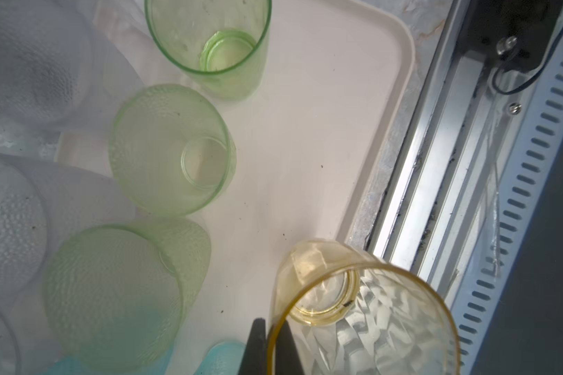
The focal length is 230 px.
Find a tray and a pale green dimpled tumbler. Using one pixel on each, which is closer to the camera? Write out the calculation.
Tray: pixel (310, 127), depth: about 21.4 cm
Pale green dimpled tumbler: pixel (126, 273), depth: about 12.4 cm
Depths: 12.4 < 21.4
Answer: pale green dimpled tumbler
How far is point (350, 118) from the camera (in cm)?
21.3
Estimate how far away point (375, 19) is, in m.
0.204
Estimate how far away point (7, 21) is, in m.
0.134
